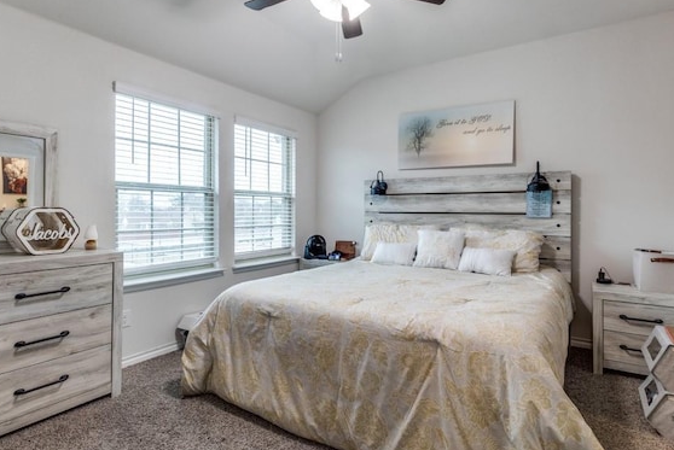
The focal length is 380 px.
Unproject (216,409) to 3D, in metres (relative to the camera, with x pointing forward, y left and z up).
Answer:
(2.22, 0.69, -1.07)

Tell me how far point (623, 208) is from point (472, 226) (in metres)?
1.19

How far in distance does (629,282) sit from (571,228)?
0.59 m

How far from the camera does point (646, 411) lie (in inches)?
79.5

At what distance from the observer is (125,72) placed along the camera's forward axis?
2.88 m

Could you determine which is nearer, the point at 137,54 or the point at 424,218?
the point at 137,54

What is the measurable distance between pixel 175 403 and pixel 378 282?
1.43 m

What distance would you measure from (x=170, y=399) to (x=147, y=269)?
116 cm

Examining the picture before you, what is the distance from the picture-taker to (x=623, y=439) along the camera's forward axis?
1864 millimetres

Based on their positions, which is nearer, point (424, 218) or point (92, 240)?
point (92, 240)

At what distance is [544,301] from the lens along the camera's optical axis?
2.02m

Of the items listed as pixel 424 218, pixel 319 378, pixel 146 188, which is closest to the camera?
pixel 319 378

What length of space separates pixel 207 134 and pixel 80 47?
112cm

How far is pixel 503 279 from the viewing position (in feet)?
8.81

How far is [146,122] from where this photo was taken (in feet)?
10.1

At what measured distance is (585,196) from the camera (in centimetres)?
316

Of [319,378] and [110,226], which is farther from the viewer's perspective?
[110,226]

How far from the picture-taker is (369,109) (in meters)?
4.31

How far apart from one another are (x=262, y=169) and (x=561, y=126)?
2.92m

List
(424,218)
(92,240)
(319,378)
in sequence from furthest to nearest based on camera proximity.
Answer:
(424,218) > (92,240) > (319,378)

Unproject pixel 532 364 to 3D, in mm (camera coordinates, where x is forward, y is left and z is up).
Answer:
(1345, -706, -506)

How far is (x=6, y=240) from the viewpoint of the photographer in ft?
7.70

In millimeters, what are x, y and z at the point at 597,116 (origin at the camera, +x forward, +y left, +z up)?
(3088, -2184, 911)
